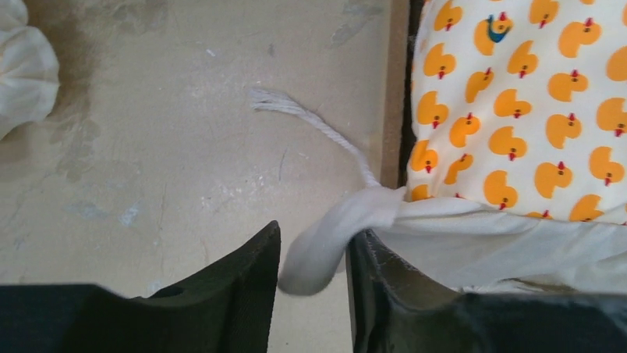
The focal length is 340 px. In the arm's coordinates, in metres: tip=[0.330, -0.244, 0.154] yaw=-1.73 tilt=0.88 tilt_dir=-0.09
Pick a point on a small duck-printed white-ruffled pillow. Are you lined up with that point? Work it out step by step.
Small duck-printed white-ruffled pillow: at (28, 60)
Spot straight below the gripper: (317, 223)
Error right in the picture ~ -0.235 m
Error up in the picture ~ 0.107 m
Picture right, in the arm's axes = (cos(yaw), sin(yaw)) = (cos(-1.73), sin(-1.73)) = (-0.159, -0.987)
Picture up, in the arm's axes = (-sin(yaw), cos(yaw)) = (0.987, -0.159)
Move = error right * picture right + error up * picture up = -0.235 * (-0.159, -0.987) + 0.107 * (0.987, -0.159) = (0.143, 0.215) m
New position = tip + move = (0.330, -0.244) + (0.143, 0.215) = (0.473, -0.029) m
Distance to move = sqrt(0.143**2 + 0.215**2) = 0.258 m
Lined up (within 0.02 m)? 0.258 >= 0.02, so no
